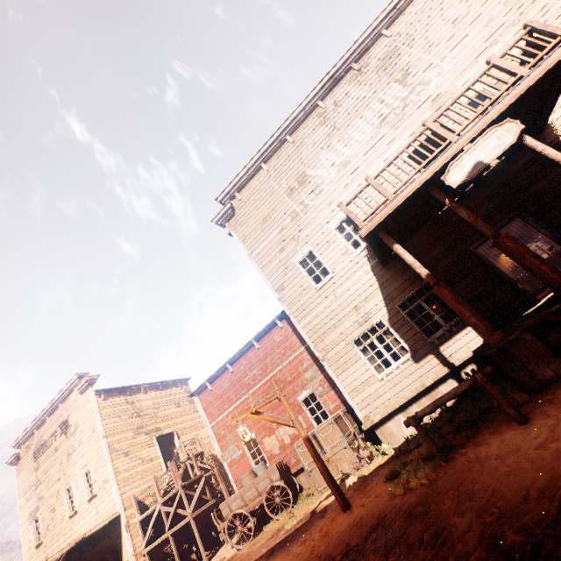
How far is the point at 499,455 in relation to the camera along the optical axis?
13.6ft

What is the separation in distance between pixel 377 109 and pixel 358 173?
2.80 metres

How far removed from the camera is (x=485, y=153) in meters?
6.26

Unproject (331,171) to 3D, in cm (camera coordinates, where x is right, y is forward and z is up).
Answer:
(216, 1180, 459)

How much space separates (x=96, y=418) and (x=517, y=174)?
77.4 feet

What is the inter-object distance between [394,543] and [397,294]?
695 centimetres

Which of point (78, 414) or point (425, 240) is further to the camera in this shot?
point (78, 414)

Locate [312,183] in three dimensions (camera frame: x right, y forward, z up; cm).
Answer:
(138, 1213, 419)

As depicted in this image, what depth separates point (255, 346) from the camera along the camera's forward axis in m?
15.2

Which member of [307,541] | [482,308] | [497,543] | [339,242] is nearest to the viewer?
[497,543]

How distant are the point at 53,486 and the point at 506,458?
25048 mm

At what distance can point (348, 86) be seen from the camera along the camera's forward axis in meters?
12.3

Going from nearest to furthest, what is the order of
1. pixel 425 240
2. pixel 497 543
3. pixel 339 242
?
1. pixel 497 543
2. pixel 425 240
3. pixel 339 242

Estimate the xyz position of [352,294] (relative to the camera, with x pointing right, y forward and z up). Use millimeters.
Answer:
(2667, 10344, -533)

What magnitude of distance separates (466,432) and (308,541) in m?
4.32

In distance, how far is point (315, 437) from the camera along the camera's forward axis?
1096 cm

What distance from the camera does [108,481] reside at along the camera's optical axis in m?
15.7

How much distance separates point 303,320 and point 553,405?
746cm

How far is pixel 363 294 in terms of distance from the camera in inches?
400

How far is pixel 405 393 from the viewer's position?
8914 mm

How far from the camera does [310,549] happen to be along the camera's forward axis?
5.79 meters

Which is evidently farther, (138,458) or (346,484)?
(138,458)

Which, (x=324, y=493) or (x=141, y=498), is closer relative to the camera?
(x=324, y=493)
